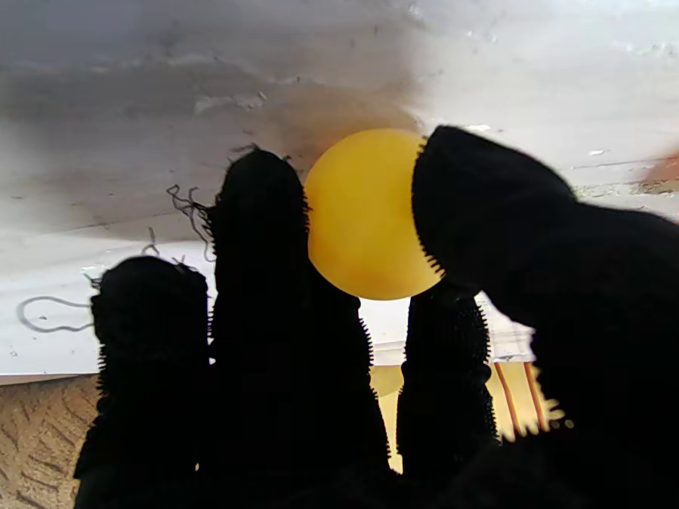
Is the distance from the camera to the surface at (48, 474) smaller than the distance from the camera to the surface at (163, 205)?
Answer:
no
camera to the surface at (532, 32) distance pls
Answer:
7.9 centimetres
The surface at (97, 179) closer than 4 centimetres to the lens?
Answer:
no
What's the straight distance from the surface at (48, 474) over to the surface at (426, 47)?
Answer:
45.3 centimetres
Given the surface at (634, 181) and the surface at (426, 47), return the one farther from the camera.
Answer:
the surface at (634, 181)
